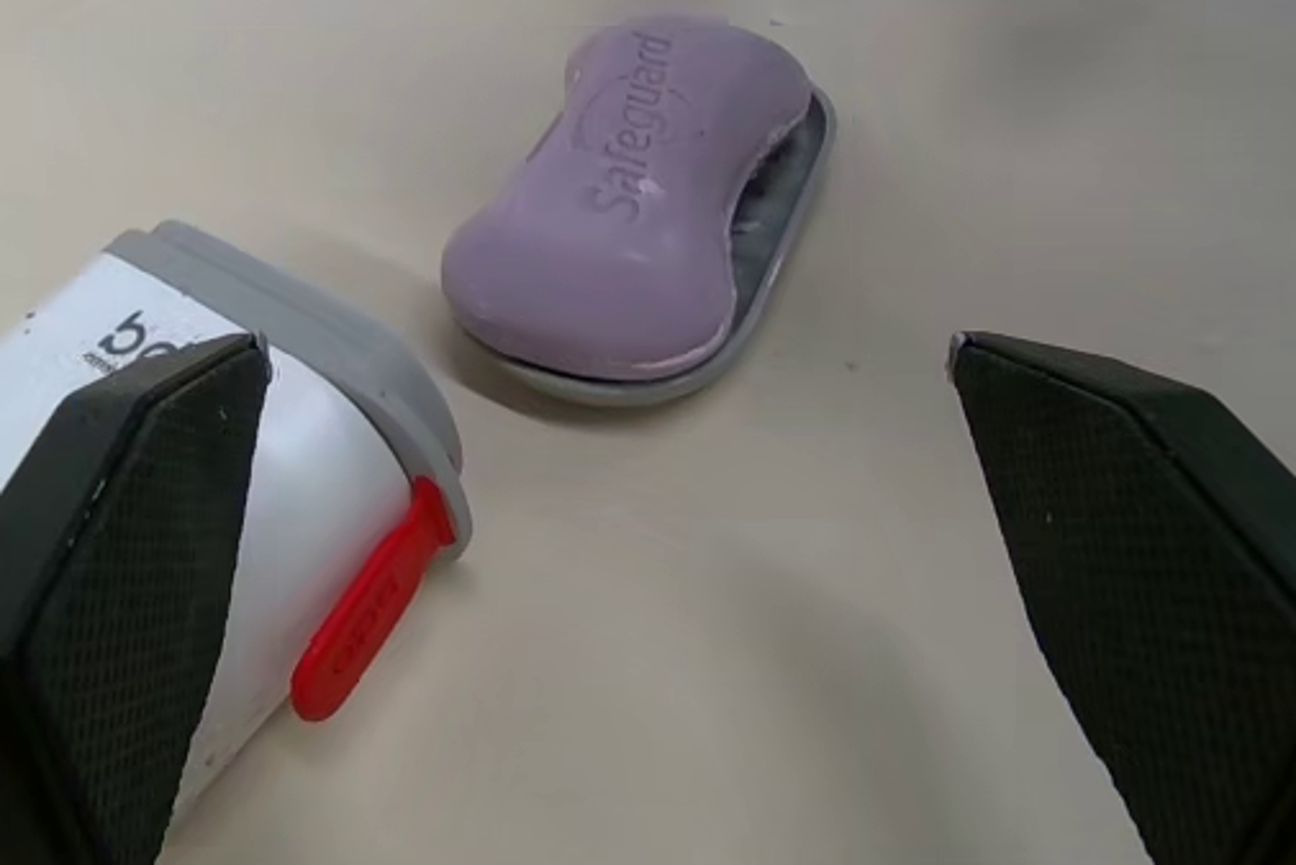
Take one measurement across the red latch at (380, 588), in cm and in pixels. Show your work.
Real size ≈ 3.2 cm
Endpoints: (298, 715), (440, 498)
Apparent size = √((440 − 298)² + (715 − 498)²) = 259 px
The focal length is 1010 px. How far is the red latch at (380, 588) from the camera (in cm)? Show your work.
Distance = focal length × real size / apparent size = 1010 × 3.2 / 259 = 12.5 cm
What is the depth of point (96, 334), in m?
0.140
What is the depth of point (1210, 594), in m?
0.065
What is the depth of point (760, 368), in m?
0.170
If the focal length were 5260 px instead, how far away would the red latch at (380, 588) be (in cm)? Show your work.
Distance = focal length × real size / apparent size = 5260 × 3.2 / 259 = 65.0 cm
